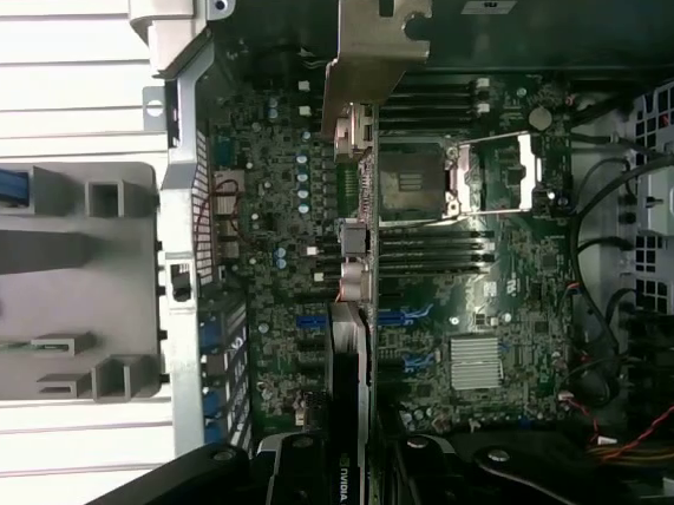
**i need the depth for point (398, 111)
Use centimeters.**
39.6 cm

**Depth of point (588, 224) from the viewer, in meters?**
0.421 m

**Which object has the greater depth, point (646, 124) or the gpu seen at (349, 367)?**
point (646, 124)

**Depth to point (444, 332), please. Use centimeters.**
40.5 cm

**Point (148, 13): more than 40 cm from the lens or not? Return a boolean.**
false

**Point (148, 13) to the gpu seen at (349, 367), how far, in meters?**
0.215 m

